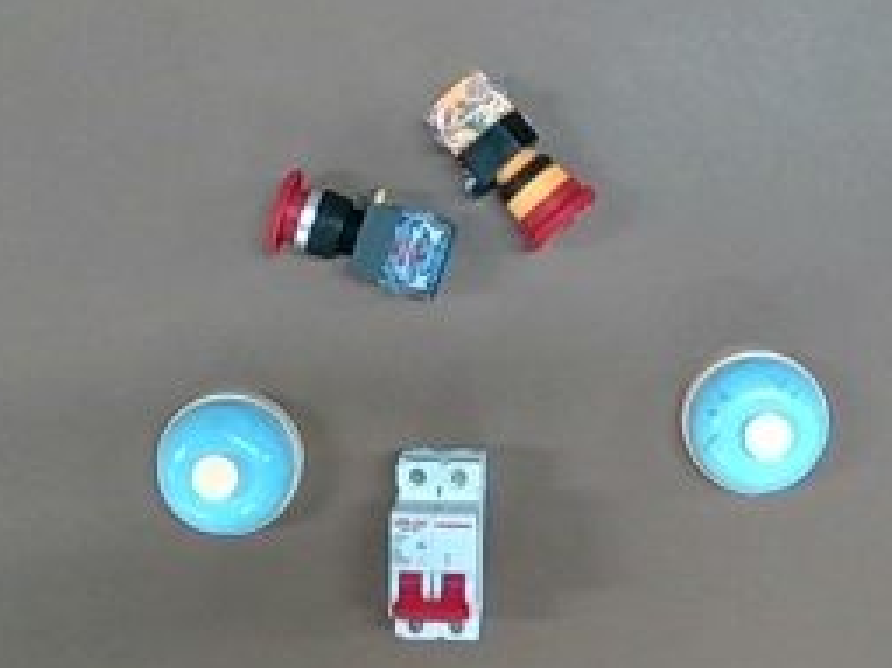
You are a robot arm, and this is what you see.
Q: How long would the white circuit breaker near (435,540) be if I held it up to a ruler?
A: About 7.9 cm
Q: Measure the width of the white circuit breaker near (435,540) from the image.
A: About 3.8 cm
